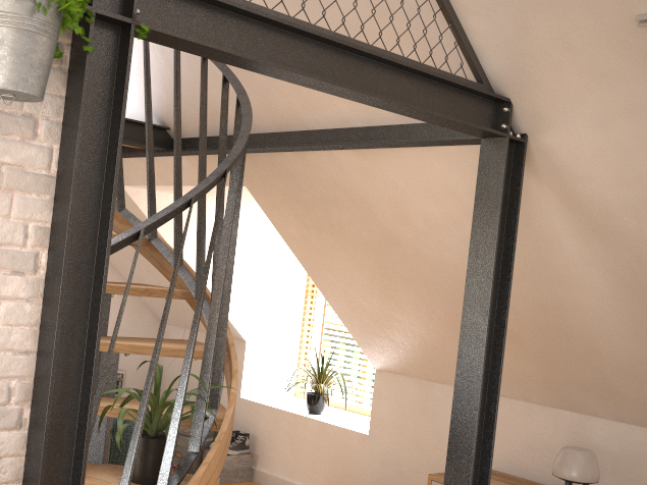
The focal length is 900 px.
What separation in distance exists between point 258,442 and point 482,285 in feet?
12.9

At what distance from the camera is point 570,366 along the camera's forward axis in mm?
4927

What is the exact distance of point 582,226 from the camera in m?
4.04

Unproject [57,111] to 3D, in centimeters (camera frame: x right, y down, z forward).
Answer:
(-73, -36, 244)

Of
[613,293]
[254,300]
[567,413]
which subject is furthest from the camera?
[254,300]

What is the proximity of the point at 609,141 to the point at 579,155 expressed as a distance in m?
0.17

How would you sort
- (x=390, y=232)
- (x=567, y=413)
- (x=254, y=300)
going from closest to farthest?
(x=390, y=232) → (x=567, y=413) → (x=254, y=300)

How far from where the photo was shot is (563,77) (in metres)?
3.47

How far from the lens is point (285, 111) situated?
4.66 m

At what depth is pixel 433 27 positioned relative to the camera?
12.0 feet

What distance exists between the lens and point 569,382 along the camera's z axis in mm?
5058

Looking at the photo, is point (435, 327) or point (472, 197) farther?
point (435, 327)

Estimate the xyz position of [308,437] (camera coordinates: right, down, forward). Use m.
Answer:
(-0.12, 1.47, 6.80)

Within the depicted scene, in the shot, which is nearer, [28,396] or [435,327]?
[28,396]

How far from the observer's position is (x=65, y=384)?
2456 millimetres

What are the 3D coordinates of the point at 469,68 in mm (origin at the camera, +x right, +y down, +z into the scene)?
(588, -703, 3713)

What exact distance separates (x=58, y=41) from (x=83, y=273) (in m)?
0.64

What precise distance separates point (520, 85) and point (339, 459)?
3.71 metres

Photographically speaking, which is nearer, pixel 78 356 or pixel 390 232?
pixel 78 356

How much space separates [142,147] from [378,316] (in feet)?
5.97

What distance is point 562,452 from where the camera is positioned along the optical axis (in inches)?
189

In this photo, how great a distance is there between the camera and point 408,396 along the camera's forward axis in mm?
6151

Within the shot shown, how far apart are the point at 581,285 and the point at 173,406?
7.12 feet
